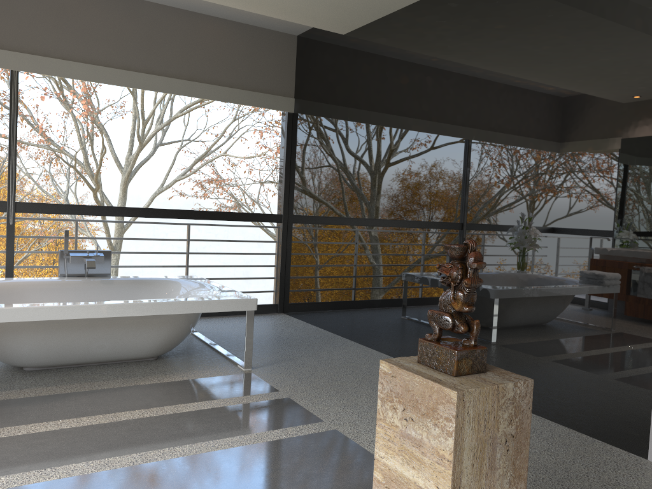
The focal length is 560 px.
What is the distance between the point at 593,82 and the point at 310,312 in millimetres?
3462

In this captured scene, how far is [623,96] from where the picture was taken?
9.54 ft

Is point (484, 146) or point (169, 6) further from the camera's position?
point (169, 6)

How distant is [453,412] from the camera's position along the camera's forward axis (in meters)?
1.42

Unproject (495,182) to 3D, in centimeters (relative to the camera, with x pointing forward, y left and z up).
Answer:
(364, -109, 36)

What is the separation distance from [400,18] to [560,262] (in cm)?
241

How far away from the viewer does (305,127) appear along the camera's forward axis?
5.85m

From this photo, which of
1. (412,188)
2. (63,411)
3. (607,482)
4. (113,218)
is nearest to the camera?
(607,482)

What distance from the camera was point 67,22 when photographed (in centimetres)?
491

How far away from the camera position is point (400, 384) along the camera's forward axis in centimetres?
161

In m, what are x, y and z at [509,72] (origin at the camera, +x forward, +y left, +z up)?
(3.55, -1.16, 1.04)

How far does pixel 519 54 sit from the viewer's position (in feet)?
11.5

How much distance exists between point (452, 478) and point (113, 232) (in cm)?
608

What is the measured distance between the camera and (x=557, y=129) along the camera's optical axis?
3.24 m

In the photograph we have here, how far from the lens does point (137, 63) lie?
17.2 ft

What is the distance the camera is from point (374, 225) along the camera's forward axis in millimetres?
4766

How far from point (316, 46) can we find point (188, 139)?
1510cm

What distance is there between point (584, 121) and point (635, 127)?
293 mm

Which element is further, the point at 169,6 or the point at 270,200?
the point at 270,200

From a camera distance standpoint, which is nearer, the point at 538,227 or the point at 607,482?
the point at 607,482

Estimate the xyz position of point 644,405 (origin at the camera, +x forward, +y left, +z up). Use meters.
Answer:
(2.78, -1.57, -0.82)

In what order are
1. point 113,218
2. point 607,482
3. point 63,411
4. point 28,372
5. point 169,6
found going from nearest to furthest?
point 607,482
point 63,411
point 28,372
point 169,6
point 113,218

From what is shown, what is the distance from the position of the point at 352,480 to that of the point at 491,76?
263 cm
